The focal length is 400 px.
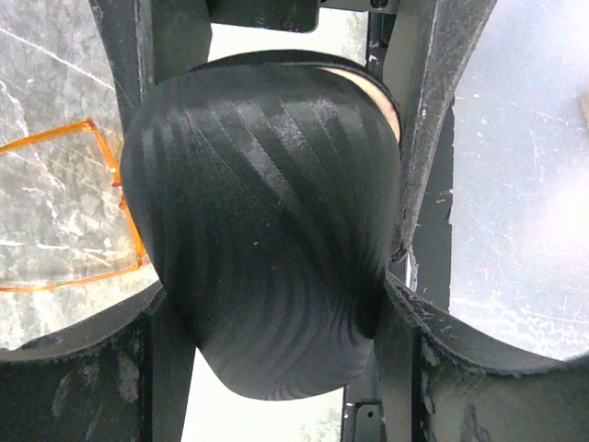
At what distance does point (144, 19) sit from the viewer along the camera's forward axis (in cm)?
8.6

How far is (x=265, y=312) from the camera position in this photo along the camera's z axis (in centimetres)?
9.5

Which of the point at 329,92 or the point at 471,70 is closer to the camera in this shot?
the point at 329,92

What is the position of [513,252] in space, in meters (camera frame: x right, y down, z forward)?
(0.269, 0.039, 0.479)

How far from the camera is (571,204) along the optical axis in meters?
0.504

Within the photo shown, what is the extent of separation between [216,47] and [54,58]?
0.162 meters

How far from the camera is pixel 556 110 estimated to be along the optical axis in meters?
0.514

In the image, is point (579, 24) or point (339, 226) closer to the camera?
point (339, 226)

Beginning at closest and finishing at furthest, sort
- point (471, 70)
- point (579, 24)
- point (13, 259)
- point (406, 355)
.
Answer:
point (406, 355)
point (13, 259)
point (471, 70)
point (579, 24)

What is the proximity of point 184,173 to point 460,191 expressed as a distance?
45.7cm

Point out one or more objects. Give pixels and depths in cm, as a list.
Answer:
- orange sunglasses [106,152]: 40.2 cm
- case [266,212]: 7.7 cm

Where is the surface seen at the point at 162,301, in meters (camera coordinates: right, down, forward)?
(-0.034, 0.021, 0.103)

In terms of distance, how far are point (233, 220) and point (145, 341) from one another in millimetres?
37

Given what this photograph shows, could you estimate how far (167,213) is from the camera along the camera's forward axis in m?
0.078

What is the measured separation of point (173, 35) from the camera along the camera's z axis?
100 mm

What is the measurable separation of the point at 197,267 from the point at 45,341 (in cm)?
3.2

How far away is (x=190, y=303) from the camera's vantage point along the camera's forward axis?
0.096 meters

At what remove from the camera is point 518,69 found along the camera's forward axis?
1.668 feet
